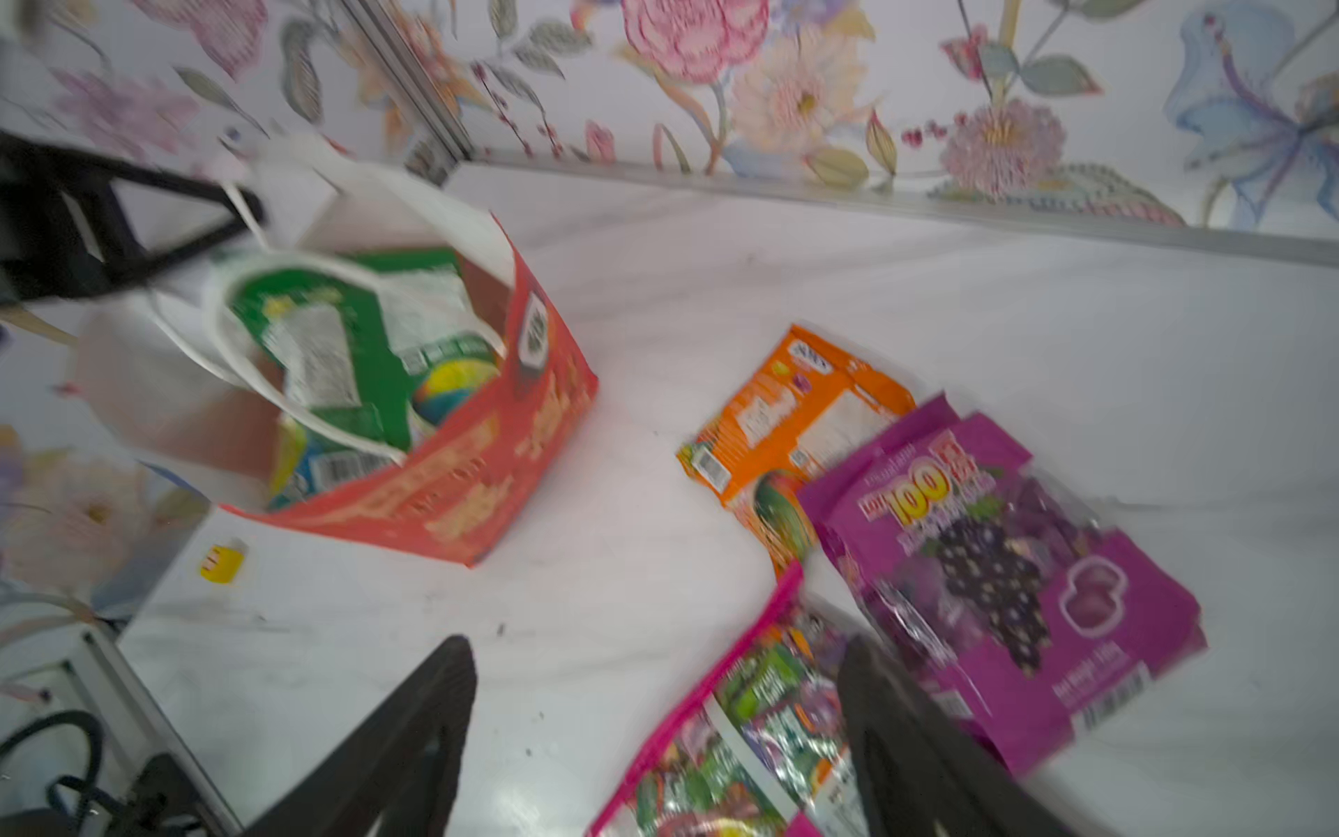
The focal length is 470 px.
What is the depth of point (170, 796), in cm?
41.4
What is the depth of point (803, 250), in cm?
48.1
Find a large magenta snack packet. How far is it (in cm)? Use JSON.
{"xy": [1034, 620], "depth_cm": 25.6}
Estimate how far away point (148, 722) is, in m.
0.47
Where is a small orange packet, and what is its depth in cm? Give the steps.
Location: (816, 402)
Edges: (733, 512), (868, 363)
Apparent size = sqrt((868 - 733)^2 + (512 - 363)^2) = 201 px
Real size: about 16.0 cm
Distance = focal length * real size / apparent size = 470 * 16.0 / 201 = 37.4 cm
